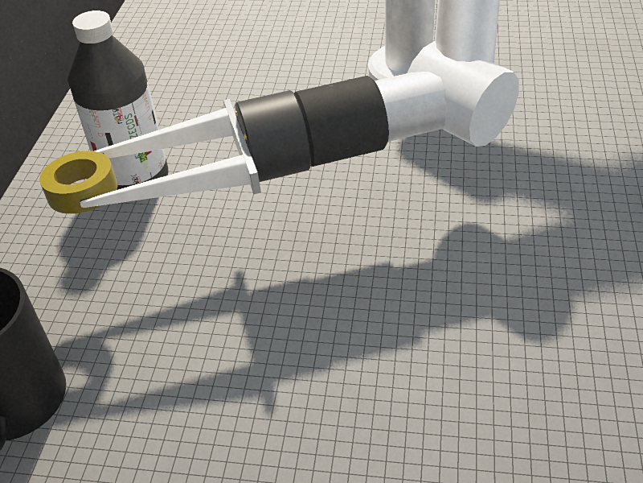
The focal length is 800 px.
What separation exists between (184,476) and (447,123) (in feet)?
1.077

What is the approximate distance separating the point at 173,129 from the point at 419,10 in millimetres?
282

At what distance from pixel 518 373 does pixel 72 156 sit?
1.218ft

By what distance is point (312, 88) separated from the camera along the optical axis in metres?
0.615

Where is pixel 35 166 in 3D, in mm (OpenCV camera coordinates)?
(-283, -74, 792)

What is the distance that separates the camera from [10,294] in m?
0.566

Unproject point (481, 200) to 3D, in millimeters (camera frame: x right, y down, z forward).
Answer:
(145, -37, 723)

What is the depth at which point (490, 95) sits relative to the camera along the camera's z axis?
61.0 centimetres

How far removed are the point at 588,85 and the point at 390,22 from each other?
22.6 centimetres

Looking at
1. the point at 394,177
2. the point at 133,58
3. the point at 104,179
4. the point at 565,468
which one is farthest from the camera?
the point at 394,177

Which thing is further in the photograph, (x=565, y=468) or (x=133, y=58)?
(x=133, y=58)

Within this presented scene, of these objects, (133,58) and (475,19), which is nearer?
(475,19)

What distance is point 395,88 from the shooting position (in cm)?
61.5

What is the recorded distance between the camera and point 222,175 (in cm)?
58.4

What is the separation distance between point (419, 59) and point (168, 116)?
31.5 centimetres

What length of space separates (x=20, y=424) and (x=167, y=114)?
15.21 inches

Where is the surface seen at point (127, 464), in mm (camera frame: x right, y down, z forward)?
(-134, 153, 551)

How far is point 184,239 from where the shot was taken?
0.706 metres

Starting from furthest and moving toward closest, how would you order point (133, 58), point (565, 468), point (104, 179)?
point (133, 58) > point (104, 179) > point (565, 468)

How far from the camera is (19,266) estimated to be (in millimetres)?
694

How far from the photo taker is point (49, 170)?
599 millimetres

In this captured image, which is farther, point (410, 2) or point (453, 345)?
point (410, 2)

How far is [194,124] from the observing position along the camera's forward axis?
63.0 cm
